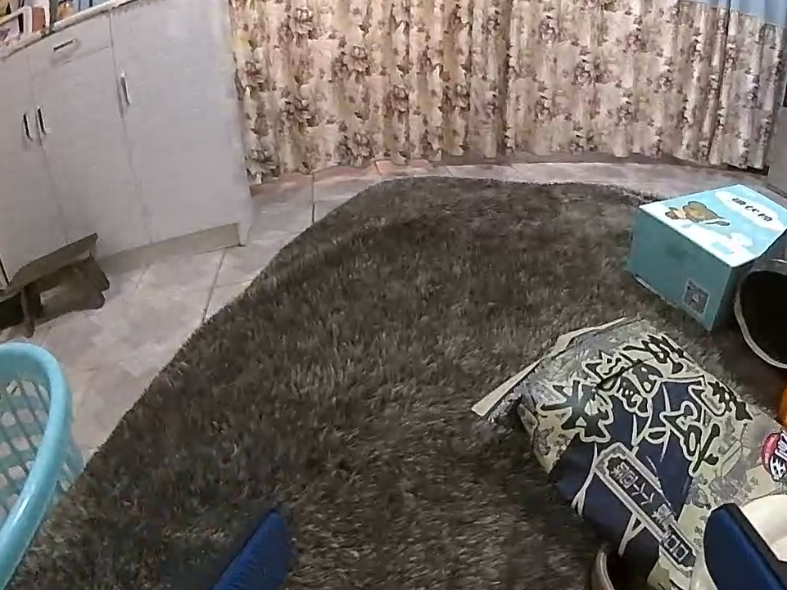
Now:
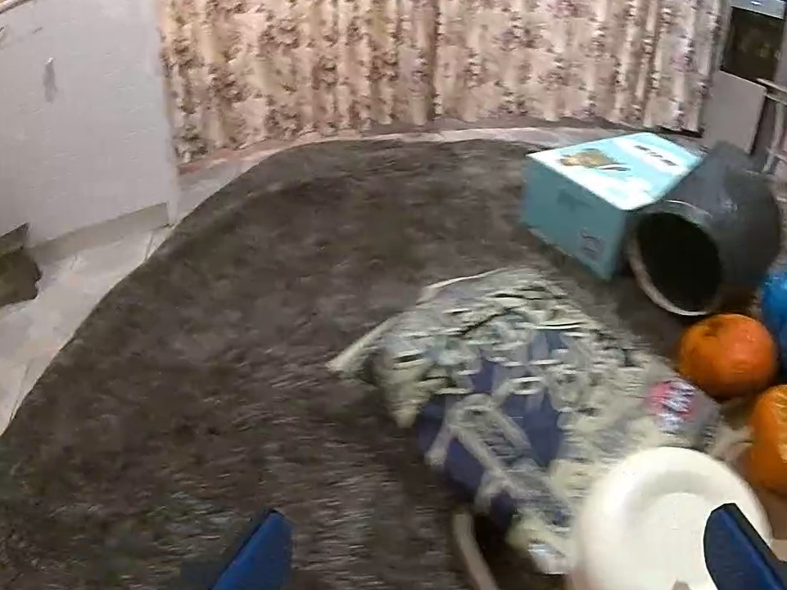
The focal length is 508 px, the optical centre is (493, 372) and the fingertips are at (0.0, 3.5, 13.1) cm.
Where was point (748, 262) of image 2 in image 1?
out of view
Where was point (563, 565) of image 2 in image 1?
out of view
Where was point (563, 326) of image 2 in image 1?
[687, 379]
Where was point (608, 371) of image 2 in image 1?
[725, 422]
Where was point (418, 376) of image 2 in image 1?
[561, 424]
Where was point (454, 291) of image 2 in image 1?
[586, 342]
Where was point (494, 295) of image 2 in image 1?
[623, 347]
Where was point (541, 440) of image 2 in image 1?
[672, 487]
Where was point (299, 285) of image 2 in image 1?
[417, 325]
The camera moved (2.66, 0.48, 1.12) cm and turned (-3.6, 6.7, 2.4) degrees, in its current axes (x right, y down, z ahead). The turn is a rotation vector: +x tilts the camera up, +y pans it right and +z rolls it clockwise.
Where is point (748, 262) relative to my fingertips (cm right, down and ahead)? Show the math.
Match in image 1: out of view, so can't triangulate
Depth ~ 20.8 cm
Right of the camera ~ 11.7 cm
Down from the camera ~ -5.0 cm
Offset = (right, down, depth) - fingertips = (11.7, -5.0, 20.8) - (0.0, 3.5, 13.1) = (11.7, -8.5, 7.7) cm
Between the fingers? no
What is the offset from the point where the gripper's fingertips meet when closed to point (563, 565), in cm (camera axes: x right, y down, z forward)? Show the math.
Match in image 1: out of view, so can't triangulate
Depth ~ 13.0 cm
Right of the camera ~ 1.9 cm
Down from the camera ~ 5.3 cm
Offset = (right, down, depth) - fingertips = (1.9, 5.3, 13.0) - (0.0, 3.5, 13.1) = (1.9, 1.8, -0.1) cm
Between the fingers? maybe
